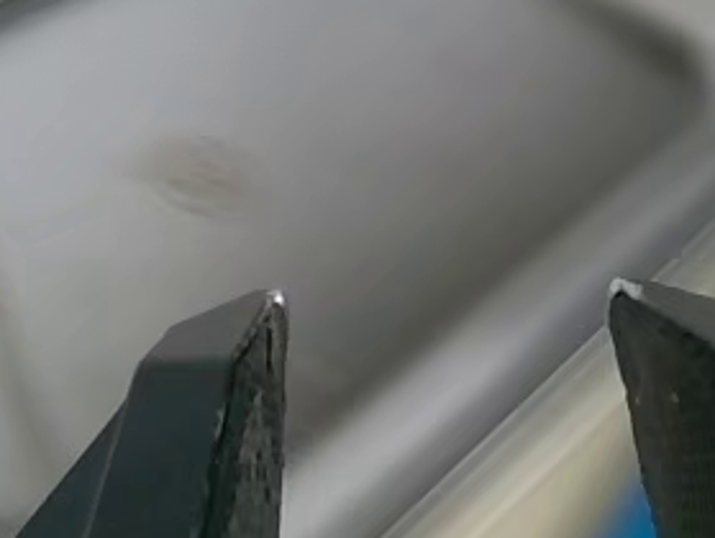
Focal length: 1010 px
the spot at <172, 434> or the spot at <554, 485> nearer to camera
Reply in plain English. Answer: It's the spot at <172, 434>.
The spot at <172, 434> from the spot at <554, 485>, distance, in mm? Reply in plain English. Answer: Around 130 mm.
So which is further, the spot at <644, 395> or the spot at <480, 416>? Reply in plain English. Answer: The more distant is the spot at <480, 416>.
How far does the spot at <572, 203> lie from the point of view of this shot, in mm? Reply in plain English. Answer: 237 mm from the camera.
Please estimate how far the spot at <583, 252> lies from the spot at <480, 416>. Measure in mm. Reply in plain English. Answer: Close to 49 mm.
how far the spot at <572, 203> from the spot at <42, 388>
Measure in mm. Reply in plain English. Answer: Around 124 mm, point to point.
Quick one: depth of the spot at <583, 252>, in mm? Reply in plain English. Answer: Looks like 221 mm.
